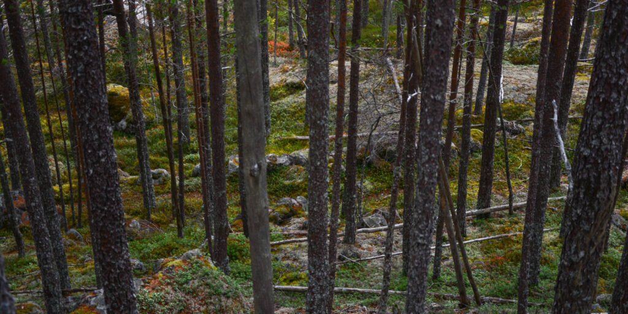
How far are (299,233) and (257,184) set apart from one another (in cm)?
1166

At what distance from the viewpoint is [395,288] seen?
43.0 feet

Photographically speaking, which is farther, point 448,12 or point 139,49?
point 139,49

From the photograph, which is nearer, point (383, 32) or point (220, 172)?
point (220, 172)

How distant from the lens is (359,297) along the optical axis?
497 inches

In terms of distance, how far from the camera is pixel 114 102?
1229 inches

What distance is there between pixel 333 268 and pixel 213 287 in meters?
2.96

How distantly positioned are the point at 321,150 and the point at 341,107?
352 centimetres

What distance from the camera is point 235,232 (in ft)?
58.7

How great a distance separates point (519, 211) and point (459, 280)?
9.04 meters

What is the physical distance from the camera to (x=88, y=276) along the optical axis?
45.0 feet

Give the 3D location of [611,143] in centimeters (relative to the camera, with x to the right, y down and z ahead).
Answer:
(380, -18, 548)

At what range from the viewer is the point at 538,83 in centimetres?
1127

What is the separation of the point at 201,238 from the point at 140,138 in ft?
17.1

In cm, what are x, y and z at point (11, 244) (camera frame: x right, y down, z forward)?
(-1266, 365, 1791)

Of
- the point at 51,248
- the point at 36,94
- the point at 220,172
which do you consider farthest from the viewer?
the point at 36,94

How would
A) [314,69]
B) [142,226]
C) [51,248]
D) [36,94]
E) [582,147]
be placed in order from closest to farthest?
[582,147] → [314,69] → [51,248] → [142,226] → [36,94]

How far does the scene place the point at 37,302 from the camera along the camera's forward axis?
11734 millimetres

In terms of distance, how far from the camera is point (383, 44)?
3634 centimetres

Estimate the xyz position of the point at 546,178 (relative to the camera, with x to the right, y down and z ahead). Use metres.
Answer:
(6.03, 0.57, 11.12)

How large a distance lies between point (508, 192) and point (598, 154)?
15.8m

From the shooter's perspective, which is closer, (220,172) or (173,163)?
(220,172)

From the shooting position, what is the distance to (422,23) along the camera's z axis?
39.7 feet
